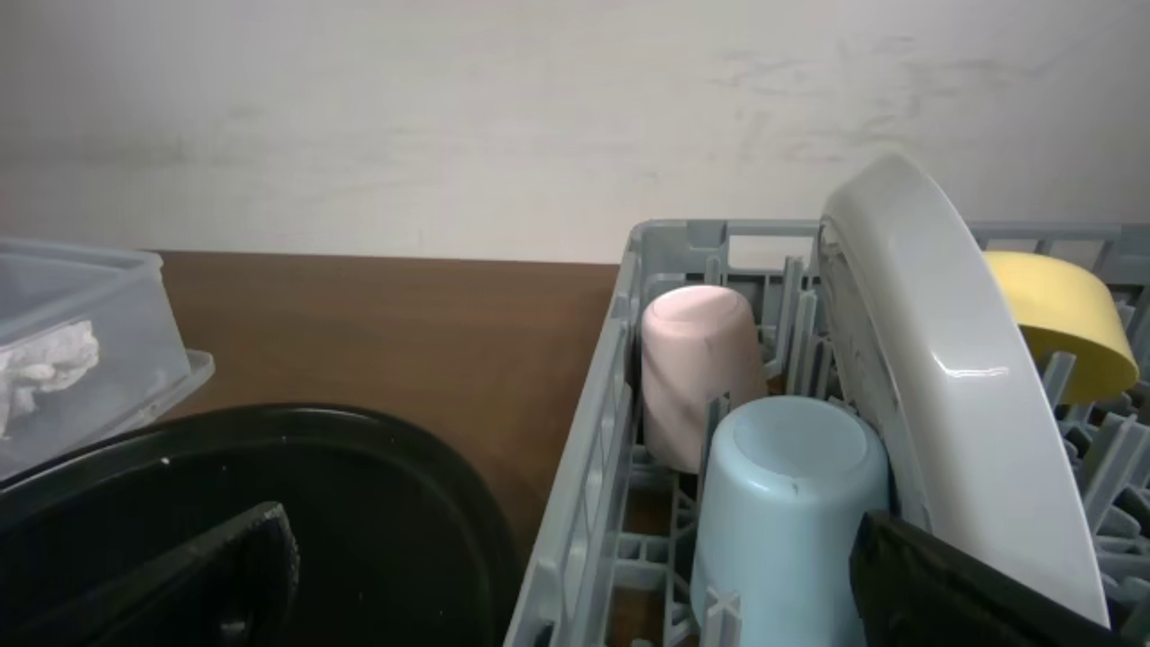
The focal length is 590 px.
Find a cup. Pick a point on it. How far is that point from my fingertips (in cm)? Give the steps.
Where the fingertips would meet: at (568, 535), depth ≈ 9.5 cm
Cup: at (701, 338), depth ≈ 29.0 cm
Forward = object depth - fingertip depth = 29.0 - 9.5 = 19.5 cm
Right of the fingertips ≈ 6.6 cm
Down from the fingertips ≈ -2.6 cm
Total distance = √(forward² + right² + down²) = √(19.5² + 6.6² + (-2.6)²) = 20.8 cm
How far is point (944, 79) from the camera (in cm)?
49.2
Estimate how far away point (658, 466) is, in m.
0.339
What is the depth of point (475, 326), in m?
0.539
